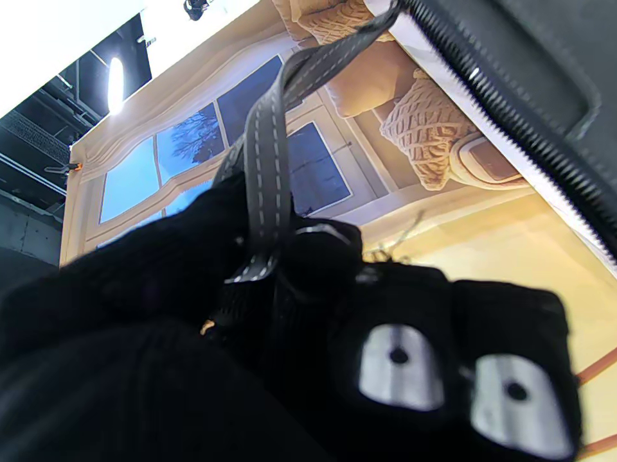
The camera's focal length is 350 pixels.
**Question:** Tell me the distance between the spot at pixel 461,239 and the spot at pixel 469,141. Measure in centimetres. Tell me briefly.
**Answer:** Best guess: 21 centimetres.

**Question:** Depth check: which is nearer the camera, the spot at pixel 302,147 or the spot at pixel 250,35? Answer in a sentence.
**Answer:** The closer one is the spot at pixel 302,147.

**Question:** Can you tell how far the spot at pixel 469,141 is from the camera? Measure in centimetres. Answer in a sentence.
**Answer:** It's 66 centimetres away.

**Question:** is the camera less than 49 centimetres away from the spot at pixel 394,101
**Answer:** no

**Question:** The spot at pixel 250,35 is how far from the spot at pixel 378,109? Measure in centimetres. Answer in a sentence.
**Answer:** That's roughly 52 centimetres.

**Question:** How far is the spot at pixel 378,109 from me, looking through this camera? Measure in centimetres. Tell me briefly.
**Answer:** Roughly 75 centimetres from the viewpoint.

